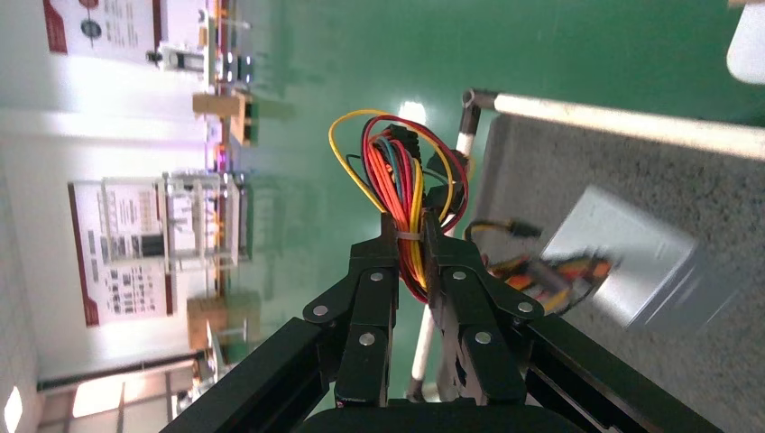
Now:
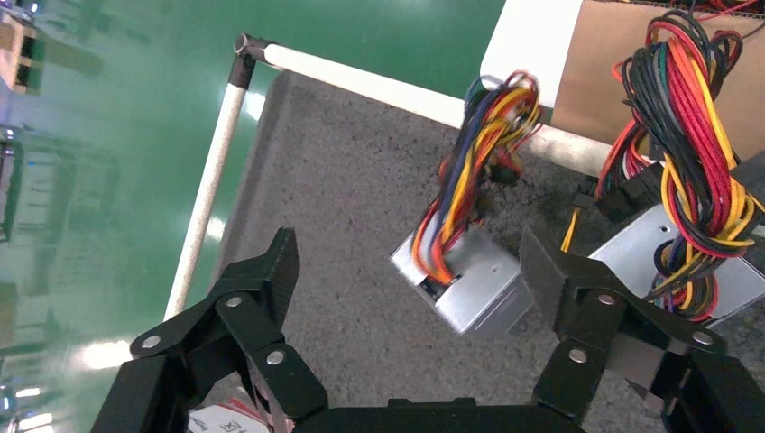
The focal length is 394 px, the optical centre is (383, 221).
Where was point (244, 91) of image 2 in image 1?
[473, 136]
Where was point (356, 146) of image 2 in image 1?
[596, 175]
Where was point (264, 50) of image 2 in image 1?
[494, 102]
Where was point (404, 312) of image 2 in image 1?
[677, 336]
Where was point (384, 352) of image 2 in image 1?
[655, 374]
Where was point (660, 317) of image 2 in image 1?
on the gripper
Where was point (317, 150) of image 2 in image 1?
[551, 180]
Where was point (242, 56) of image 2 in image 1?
[470, 108]
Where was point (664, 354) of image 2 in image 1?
on the gripper
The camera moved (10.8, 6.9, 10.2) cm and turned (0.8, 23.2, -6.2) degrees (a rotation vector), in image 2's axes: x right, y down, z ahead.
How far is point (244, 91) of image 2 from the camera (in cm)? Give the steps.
Same point in image 1: (473, 136)
Lens distortion: small
Without the rotation = (473, 136) rotated by (-0.8, -23.2, 6.2) degrees = (320, 144)
Parallax in x = 320 - 244 = 76 px
Pixels from centre = 320 - 383 = -63 px
Depth = (focal length · move right - pixels from centre · move ahead) / parallax = (394 · 10.8 - (-63) · 10.2) / 76 = (4255.2 - (-642.6)) / 76 = 4897.8 / 76 = 64.4 cm
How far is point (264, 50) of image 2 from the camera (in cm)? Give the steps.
Same point in image 1: (494, 102)
Lens distortion: small
Without the rotation = (494, 102) rotated by (-0.8, -23.2, 6.2) degrees = (343, 116)
Parallax in x = 343 - 264 = 79 px
Pixels from centre = 343 - 383 = -40 px
Depth = (focal length · move right - pixels from centre · move ahead) / parallax = (394 · 10.8 - (-40) · 10.2) / 79 = (4255.2 - (-408)) / 79 = 4663.2 / 79 = 59.0 cm
